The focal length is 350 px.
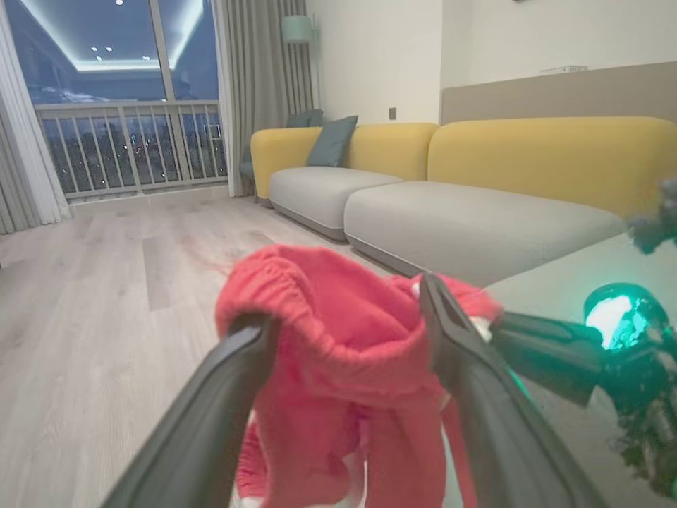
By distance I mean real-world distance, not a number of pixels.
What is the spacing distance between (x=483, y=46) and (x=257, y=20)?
2450 mm

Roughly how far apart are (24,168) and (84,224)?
61.4 centimetres

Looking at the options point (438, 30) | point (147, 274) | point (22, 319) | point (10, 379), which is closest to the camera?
point (10, 379)

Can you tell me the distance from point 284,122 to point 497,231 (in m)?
3.509

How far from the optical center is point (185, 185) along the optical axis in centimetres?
399.2

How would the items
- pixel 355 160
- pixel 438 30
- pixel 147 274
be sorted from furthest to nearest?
pixel 355 160, pixel 438 30, pixel 147 274

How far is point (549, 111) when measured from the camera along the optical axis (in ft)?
5.623

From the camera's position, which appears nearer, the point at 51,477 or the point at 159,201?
the point at 51,477

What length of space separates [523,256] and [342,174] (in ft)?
5.233

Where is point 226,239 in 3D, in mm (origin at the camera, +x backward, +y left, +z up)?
(-2448, 776, 102)

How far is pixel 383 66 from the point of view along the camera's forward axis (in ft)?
9.650

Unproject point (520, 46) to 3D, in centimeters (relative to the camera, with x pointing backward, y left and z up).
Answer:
(-211.8, -118.8, 136.1)

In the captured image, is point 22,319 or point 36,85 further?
point 36,85

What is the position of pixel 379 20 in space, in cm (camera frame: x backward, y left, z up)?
(-286.0, -34.4, 201.3)

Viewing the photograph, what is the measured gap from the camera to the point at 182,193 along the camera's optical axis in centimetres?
378.5

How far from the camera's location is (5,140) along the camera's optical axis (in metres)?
2.767

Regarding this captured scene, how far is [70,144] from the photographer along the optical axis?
333.6 centimetres

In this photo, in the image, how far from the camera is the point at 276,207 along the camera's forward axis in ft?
10.159

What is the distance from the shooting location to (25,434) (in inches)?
35.42

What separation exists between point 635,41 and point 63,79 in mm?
4382

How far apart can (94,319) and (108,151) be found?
276.9 cm

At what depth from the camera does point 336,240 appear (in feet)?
7.229

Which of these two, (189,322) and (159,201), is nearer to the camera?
(189,322)
